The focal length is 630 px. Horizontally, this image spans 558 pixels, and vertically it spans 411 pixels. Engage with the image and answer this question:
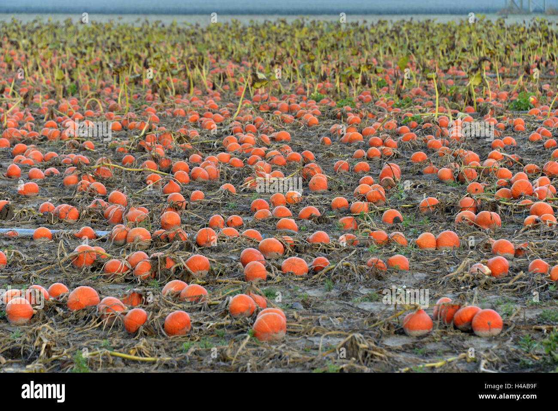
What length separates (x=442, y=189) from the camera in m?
6.02

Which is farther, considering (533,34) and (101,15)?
(101,15)

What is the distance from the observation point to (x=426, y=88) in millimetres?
11656

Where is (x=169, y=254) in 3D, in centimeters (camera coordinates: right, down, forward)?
(-72, 33, 415)

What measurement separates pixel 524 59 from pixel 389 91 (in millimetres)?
4213

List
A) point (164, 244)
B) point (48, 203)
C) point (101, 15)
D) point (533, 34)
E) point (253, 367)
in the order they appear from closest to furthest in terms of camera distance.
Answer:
point (253, 367), point (164, 244), point (48, 203), point (533, 34), point (101, 15)

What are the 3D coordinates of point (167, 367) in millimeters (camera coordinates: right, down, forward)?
(-554, 807, 3117)

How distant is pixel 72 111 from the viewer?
9781 millimetres

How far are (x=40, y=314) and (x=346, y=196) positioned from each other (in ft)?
10.3

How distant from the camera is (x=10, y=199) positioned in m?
6.05

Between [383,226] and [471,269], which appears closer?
[471,269]

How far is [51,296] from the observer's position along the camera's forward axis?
3.86 m

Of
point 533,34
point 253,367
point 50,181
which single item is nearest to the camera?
point 253,367

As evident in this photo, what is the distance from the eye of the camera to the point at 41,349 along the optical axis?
3162mm

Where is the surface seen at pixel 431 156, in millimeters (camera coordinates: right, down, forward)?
(1683, -546, 6930)

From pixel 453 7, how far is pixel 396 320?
31.9 meters

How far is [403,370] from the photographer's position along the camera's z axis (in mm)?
2967

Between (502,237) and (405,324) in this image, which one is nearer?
(405,324)

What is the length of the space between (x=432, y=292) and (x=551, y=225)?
4.95ft

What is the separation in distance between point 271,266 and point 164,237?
0.97m

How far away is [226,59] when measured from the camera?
605 inches

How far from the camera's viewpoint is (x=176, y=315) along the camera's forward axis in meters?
3.41
